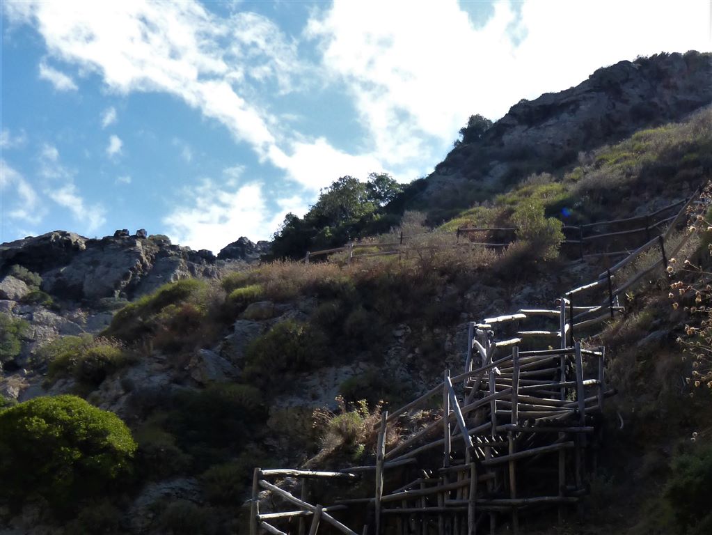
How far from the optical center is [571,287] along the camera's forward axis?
20.2 m

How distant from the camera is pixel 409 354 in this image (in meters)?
19.3

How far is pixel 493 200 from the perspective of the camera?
112 ft

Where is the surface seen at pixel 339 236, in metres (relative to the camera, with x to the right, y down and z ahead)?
(-0.76, -1.40, 34.88)

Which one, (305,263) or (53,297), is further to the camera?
(53,297)

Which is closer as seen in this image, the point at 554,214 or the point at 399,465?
the point at 399,465

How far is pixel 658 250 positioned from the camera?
54.5ft

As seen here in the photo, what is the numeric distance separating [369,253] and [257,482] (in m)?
13.7

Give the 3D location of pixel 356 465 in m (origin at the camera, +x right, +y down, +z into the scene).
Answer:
(0.00, 3.46, 13.44)

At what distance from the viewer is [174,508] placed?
46.9 ft

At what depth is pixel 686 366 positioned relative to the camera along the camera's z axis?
10906mm

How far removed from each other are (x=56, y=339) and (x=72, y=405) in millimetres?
15738

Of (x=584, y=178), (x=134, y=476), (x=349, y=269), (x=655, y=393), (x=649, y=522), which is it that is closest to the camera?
(x=649, y=522)

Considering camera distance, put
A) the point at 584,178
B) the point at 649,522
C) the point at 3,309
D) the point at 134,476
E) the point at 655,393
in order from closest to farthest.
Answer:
the point at 649,522
the point at 655,393
the point at 134,476
the point at 584,178
the point at 3,309

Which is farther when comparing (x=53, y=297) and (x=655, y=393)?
(x=53, y=297)

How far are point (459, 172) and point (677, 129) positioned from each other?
1314 cm

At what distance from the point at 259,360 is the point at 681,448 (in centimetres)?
1127

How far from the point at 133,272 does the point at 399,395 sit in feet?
88.7

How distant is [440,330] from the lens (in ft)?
65.1

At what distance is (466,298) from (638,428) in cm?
1012

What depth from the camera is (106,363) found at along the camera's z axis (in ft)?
66.3

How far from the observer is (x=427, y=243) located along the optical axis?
23.5m

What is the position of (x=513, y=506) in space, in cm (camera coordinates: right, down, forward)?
(206, 311, 1001)
